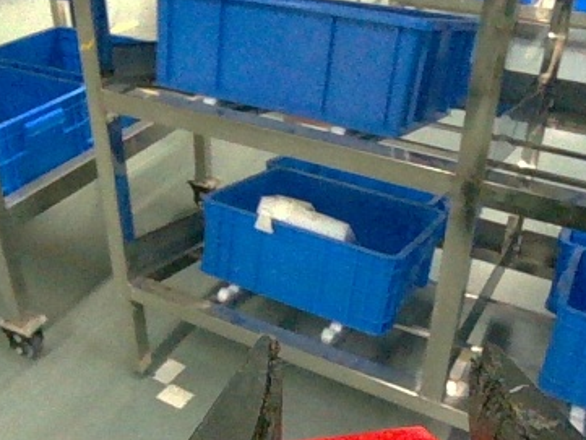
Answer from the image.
Looking at this photo, what's the depth of pixel (466,135)?
The depth is 837 mm.
Judging by depth only, is pixel (85,26) nearer to the viewer than pixel (197,370)? True or false?
True.
Which of pixel (426,62) and pixel (226,408) is the camera farther from?
pixel (426,62)
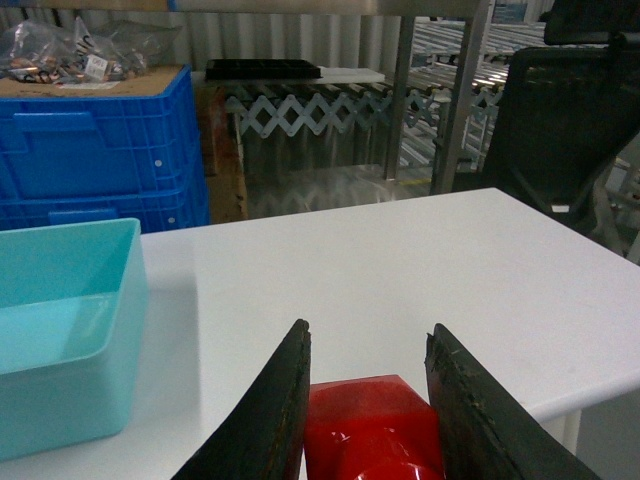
Looking at this photo, what's the depth of pixel (144,166)?
The depth is 662 mm.
Judging by depth only, is the blue box located at (70,331) nearer to the viewer than pixel (21,150)? True or false?
True.
Which of the red block located at (372,433) and pixel (456,121) is the camera farther from?
pixel (456,121)
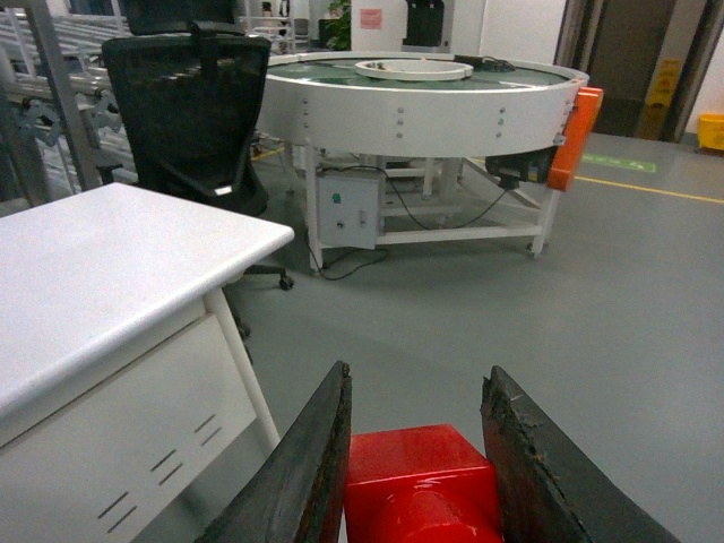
Looking at this photo, what's the depth of pixel (560,117)?
The depth is 1829 mm.
Judging by depth only, is pixel (534,450) nearer to the viewer than pixel (253,386)? True or false?
True.
Which of pixel (42,34) and the red block located at (421,490) is the camera farther from?
pixel (42,34)
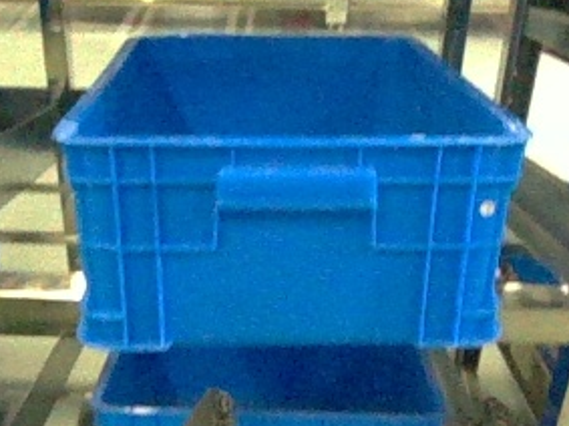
Looking at this photo, what's the depth of pixel (187,242)?
The depth is 553 mm.
Judging by depth only, is pixel (45,99) nearer to the viewer than pixel (97,218)? True or false?
False.
